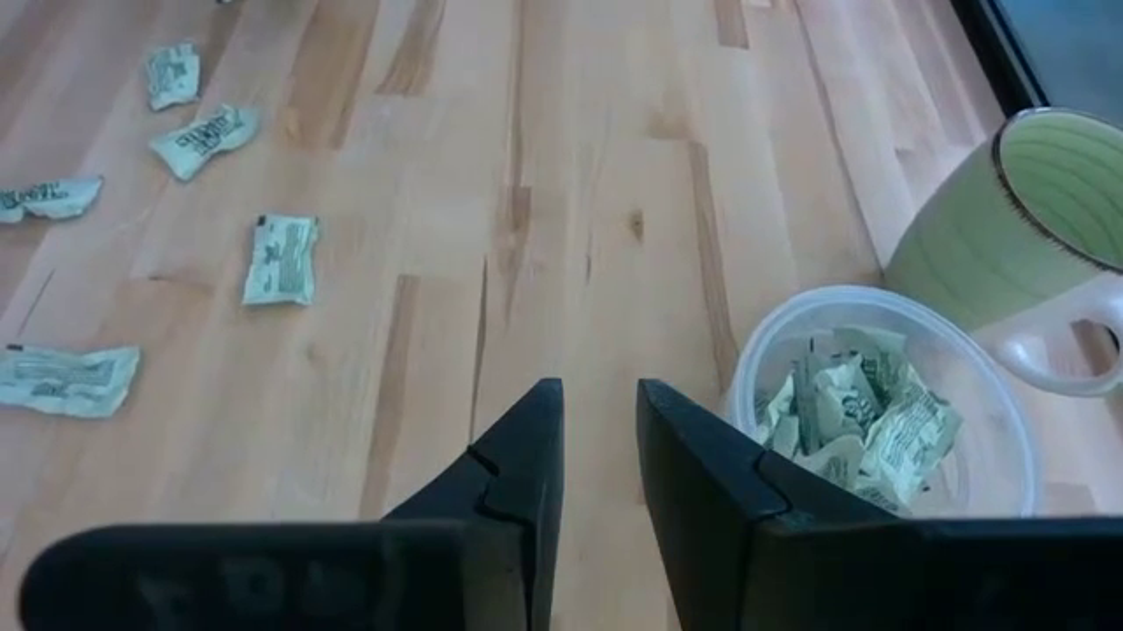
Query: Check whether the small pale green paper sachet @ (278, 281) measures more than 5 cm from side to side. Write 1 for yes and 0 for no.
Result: 0
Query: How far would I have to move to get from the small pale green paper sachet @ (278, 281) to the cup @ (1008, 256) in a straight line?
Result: 32.8 cm
